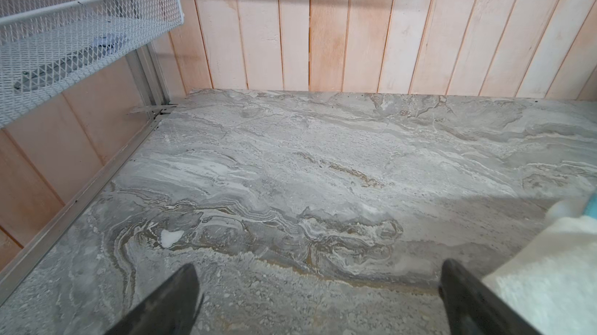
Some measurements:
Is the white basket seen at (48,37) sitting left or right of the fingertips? left
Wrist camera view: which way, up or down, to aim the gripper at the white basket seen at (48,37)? up
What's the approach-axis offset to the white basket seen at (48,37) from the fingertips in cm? 14.4 cm
